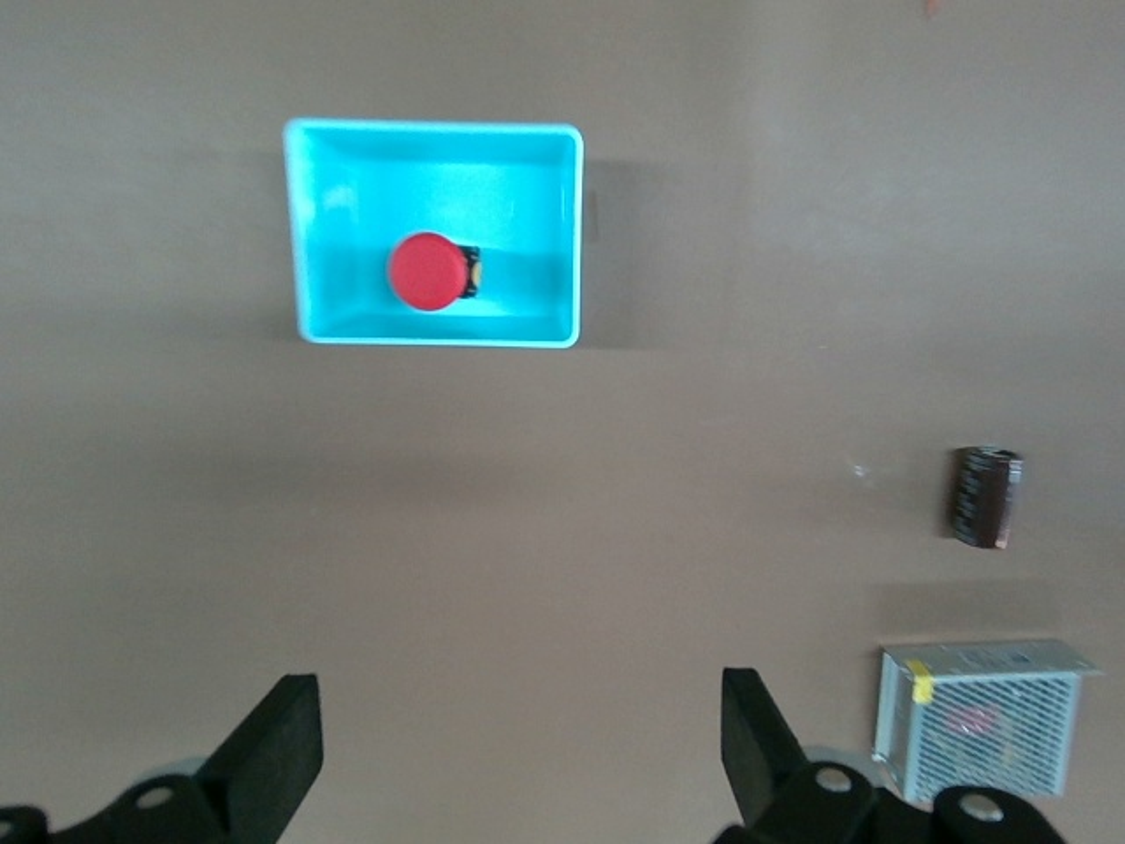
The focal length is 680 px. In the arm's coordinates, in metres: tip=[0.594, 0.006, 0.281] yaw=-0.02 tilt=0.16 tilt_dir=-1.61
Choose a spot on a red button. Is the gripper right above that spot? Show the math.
Red button: at (428, 262)
Where the gripper would land: (553, 414)
Gap right in the picture ≈ -0.060 m
Gap up in the picture ≈ 0.099 m
Picture right, in the arm's axes = (cos(yaw), sin(yaw)) = (cos(-0.02), sin(-0.02)) = (1.000, -0.020)
Picture up, in the arm's axes = (-sin(yaw), cos(yaw)) = (0.020, 1.000)
Move = gap right · picture right + gap up · picture up = -0.060 · (1.000, -0.020) + 0.099 · (0.020, 1.000) = (-0.058, 0.100) m
Target = tip + move = (0.594, 0.006) + (-0.058, 0.100) = (0.536, 0.106) m
Length of the move = √((-0.058)² + 0.100²) = 0.116 m
Lined up (within 0.02 m)? 0.116 ≥ 0.02, so no
